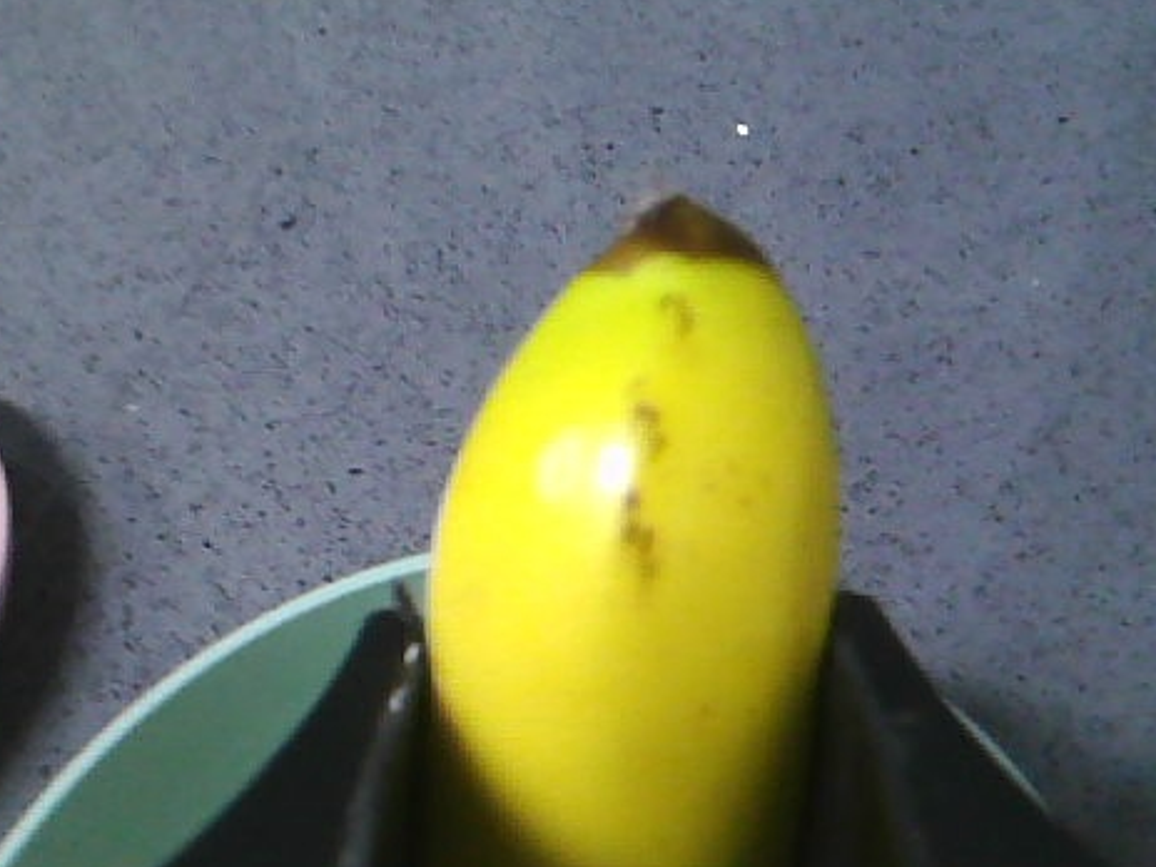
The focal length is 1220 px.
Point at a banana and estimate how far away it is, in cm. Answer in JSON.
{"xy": [636, 569], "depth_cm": 8.5}
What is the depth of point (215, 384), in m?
0.40
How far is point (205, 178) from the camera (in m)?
0.47
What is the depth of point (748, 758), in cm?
8.9
